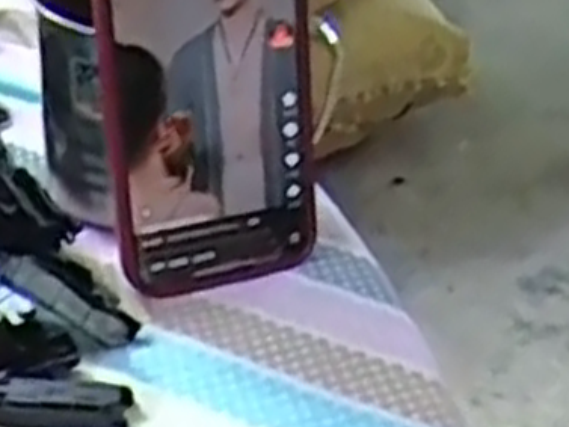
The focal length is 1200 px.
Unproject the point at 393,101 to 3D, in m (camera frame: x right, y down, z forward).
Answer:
(0.178, -0.185, 2.016)

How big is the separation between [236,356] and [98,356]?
0.05 meters

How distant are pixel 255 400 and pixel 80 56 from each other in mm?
145

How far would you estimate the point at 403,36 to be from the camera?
1.91 metres

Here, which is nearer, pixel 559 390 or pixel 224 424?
pixel 224 424

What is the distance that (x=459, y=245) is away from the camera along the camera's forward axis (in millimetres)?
1909

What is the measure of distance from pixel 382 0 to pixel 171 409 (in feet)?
5.05

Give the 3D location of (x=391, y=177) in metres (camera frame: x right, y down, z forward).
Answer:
(0.183, -0.062, 2.099)

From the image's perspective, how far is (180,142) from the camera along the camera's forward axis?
0.42 meters

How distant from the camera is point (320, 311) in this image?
0.44 metres

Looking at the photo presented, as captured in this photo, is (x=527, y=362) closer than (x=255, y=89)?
No

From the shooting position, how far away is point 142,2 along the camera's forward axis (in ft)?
1.33

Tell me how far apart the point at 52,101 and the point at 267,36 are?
9.6 cm

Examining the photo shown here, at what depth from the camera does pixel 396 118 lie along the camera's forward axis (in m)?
2.09

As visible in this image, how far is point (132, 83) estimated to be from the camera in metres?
0.41

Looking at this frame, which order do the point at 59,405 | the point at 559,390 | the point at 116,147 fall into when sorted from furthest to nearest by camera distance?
the point at 559,390
the point at 116,147
the point at 59,405

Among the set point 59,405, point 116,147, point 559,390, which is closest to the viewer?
point 59,405

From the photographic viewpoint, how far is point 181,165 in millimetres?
428

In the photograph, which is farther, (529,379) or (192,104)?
(529,379)

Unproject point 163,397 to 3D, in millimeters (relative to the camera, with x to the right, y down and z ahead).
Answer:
(-40, 61, 395)

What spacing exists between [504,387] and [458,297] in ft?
0.65

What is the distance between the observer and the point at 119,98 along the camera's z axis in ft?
1.36

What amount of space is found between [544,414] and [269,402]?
1.22 m
